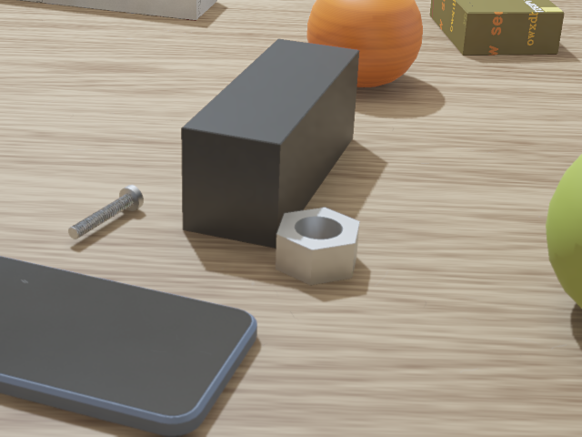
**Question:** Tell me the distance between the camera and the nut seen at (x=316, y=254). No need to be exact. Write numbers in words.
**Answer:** forty-two centimetres

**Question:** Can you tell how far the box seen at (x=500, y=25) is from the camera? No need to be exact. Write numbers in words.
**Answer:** sixty-eight centimetres

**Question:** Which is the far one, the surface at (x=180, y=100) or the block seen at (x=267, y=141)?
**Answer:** the surface at (x=180, y=100)

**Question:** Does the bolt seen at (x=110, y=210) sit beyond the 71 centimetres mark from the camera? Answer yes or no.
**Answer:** no

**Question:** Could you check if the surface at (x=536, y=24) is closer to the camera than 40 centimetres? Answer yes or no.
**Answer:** no

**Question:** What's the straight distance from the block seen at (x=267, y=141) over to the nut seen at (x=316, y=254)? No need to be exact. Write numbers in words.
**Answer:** five centimetres

